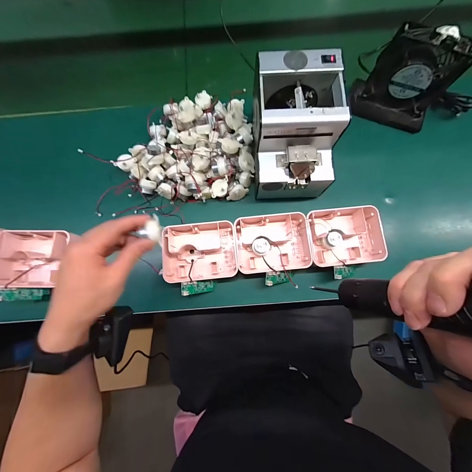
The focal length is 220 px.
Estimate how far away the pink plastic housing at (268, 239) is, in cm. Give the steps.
Edge pixels: (236, 247), (309, 240)
Physical size ≈ 13.2 cm
Apparent size = √((309 - 236)² + (247 - 240)²) = 73 px
Depth = focal length · physical size / apparent size = 220 · 13.2 / 73 = 39.8 cm
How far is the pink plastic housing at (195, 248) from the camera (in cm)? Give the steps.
Edge pixels: (162, 251), (236, 251)
Physical size ≈ 13.4 cm
Apparent size = 236 - 162 = 74 px
Depth = focal length · physical size / apparent size = 220 · 13.4 / 74 = 39.8 cm
